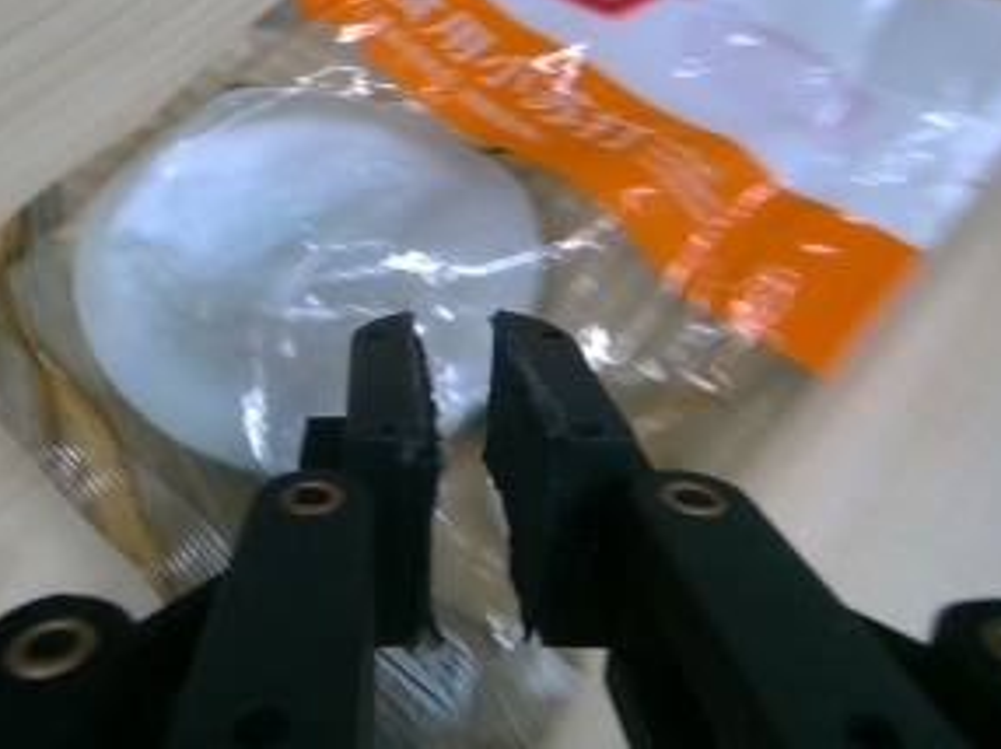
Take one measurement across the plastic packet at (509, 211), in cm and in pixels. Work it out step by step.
Real span ≈ 15.5 cm
Opposite edges: (266, 16), (771, 423)
Apparent span = √((771 − 266)² + (423 − 16)²) = 649 px
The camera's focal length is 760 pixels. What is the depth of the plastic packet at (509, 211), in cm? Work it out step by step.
Distance = focal length × real span ÷ apparent span = 760 × 15.5 ÷ 649 = 18.2 cm
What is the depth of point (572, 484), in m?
0.076
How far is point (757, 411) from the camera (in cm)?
14.8
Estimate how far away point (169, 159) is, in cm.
15.9
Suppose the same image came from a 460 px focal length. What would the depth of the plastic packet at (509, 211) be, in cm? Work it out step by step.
Distance = focal length × real span ÷ apparent span = 460 × 15.5 ÷ 649 = 11.0 cm
